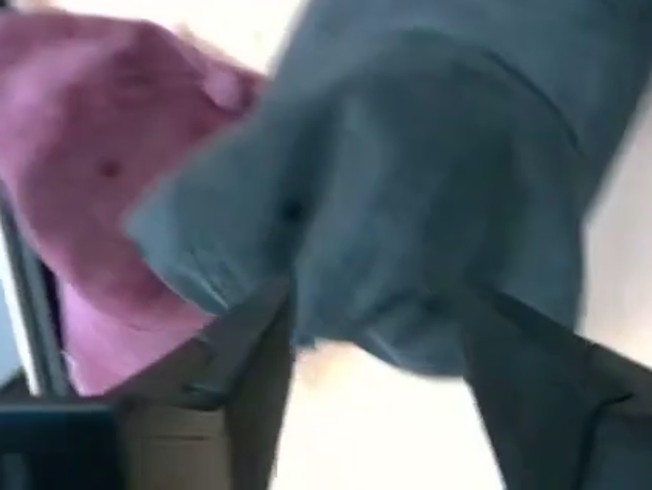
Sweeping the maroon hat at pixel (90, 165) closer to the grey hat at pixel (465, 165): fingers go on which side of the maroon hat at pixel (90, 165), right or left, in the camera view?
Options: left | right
left
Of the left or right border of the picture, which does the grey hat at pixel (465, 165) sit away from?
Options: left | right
left
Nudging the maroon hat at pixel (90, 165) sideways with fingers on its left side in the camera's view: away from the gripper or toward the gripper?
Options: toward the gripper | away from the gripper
toward the gripper
